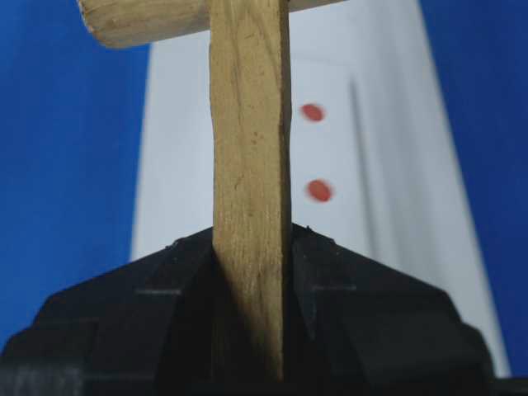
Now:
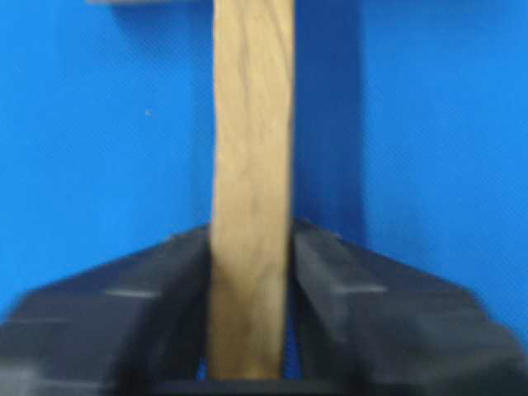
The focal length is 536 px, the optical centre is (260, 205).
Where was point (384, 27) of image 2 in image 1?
[44, 106]
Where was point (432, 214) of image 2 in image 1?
[46, 190]
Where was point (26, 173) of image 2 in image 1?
out of view
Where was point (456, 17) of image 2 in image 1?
[82, 107]
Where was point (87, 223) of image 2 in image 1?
out of view
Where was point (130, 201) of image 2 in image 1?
out of view
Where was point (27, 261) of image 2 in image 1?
out of view
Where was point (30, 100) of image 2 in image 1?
out of view
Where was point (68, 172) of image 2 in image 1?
out of view
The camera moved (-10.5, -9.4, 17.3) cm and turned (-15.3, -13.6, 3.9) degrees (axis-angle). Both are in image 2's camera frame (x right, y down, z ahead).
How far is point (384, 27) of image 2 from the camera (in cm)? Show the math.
In image 1: (44, 106)
Lens distortion: small
Corrected for the turn = (44, 106) rotated by (15.3, 13.6, -3.9) degrees = (159, -30)
Parallax in x = 159 − 384 = -225 px
Pixels from centre = 159 − 260 = -101 px
Depth = (focal length × move right − pixels from centre × move ahead) ÷ parallax = (536 × (-10.5) − (-101) × 17.3) ÷ (-225) = (-5628 − (-1747.3)) ÷ (-225) = -3880.7 ÷ (-225) = 17.2 cm
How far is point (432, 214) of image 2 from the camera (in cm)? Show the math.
In image 1: (46, 190)
Lens distortion: small
Corrected for the turn = (46, 190) rotated by (15.3, 13.6, -3.9) degrees = (173, 58)
Parallax in x = 173 − 432 = -259 px
Pixels from centre = 173 − 260 = -87 px
Depth = (focal length × move right − pixels from centre × move ahead) ÷ parallax = (536 × (-10.5) − (-87) × 17.3) ÷ (-259) = (-5628 − (-1505.1)) ÷ (-259) = -4122.9 ÷ (-259) = 15.9 cm
